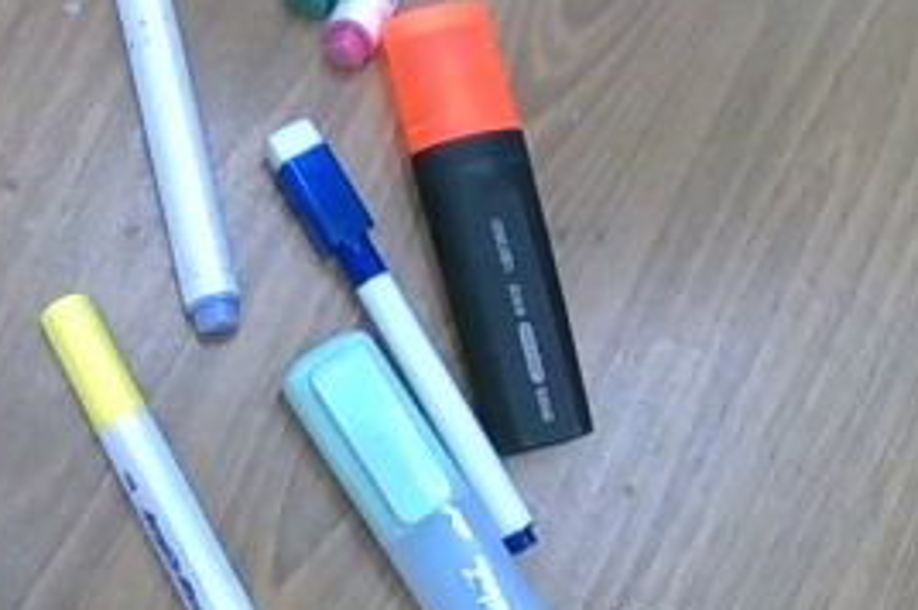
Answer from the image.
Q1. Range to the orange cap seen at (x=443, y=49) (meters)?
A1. Around 0.309 meters

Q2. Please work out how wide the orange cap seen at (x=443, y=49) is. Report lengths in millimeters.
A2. Around 25 millimeters

